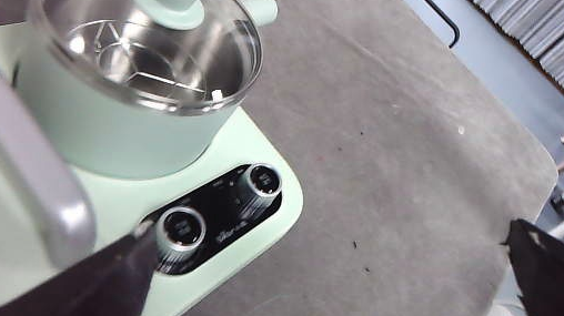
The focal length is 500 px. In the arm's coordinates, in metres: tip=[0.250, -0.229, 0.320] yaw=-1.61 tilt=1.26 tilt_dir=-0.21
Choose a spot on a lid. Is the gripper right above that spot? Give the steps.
Lid: pixel (137, 19)
Spot straight below the gripper: below the image
Gap right in the image ≈ -0.086 m
Gap up in the image ≈ 0.234 m
Image right, in the arm's axes = (cos(yaw), sin(yaw)) = (cos(-1.61), sin(-1.61)) = (-0.039, -0.999)
Image up, in the arm's axes = (-sin(yaw), cos(yaw)) = (0.999, -0.039)
Move = gap right * image right + gap up * image up = -0.086 * (-0.039, -0.999) + 0.234 * (0.999, -0.039) = (0.237, 0.077) m
Goal = tip + move = (0.250, -0.229) + (0.237, 0.077) = (0.487, -0.152) m
Length of the move = sqrt(0.237^2 + 0.077^2) = 0.249 m
Lined up (within 0.02 m)? 0.249 >= 0.02, so no
